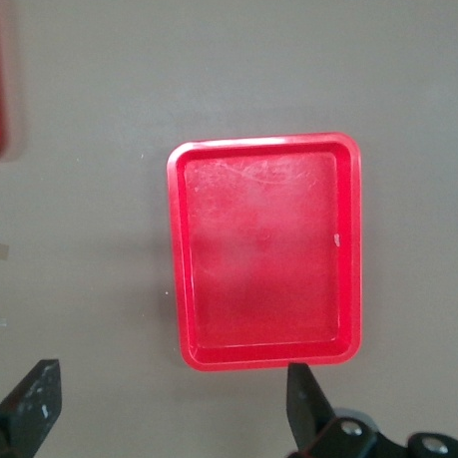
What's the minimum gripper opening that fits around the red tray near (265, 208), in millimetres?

264 mm

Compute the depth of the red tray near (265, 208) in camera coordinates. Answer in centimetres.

56.1 cm

